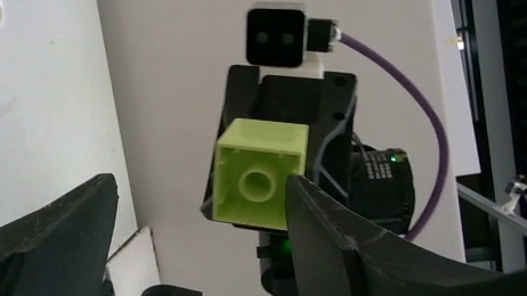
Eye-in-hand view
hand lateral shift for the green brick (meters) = right 0.018
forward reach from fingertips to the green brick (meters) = 0.015
